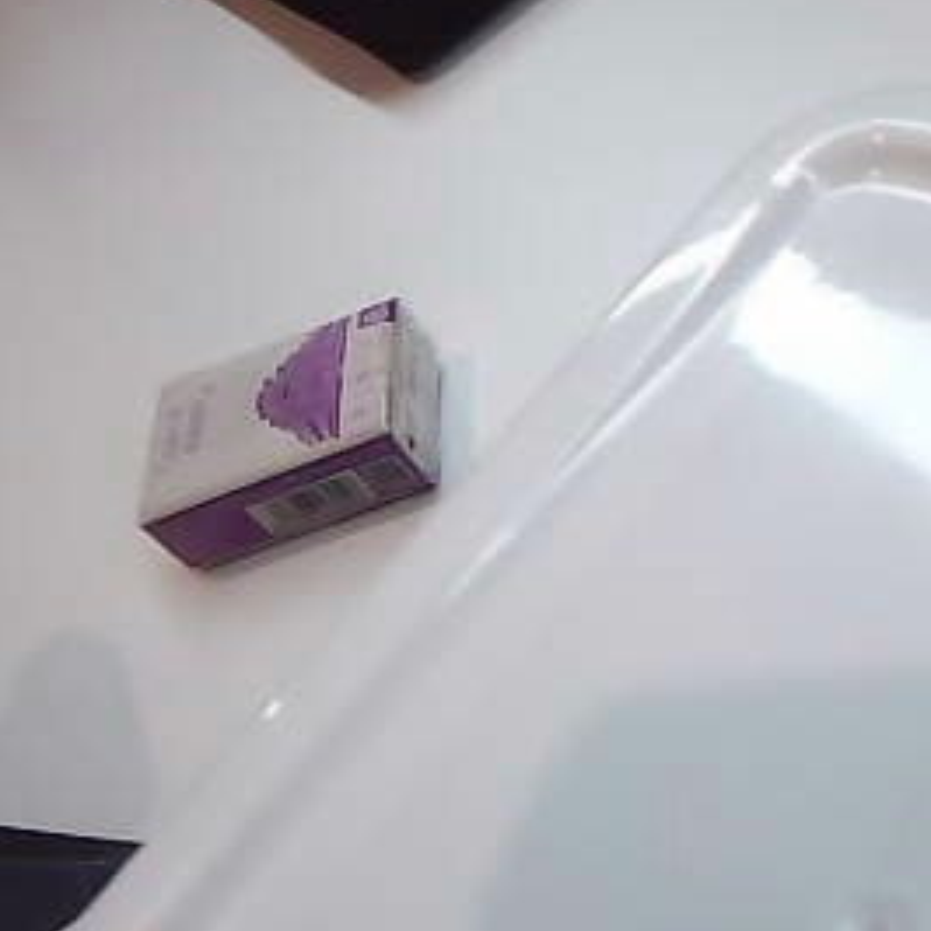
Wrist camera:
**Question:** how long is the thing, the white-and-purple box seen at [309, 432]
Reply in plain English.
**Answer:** Best guess, 81 mm.

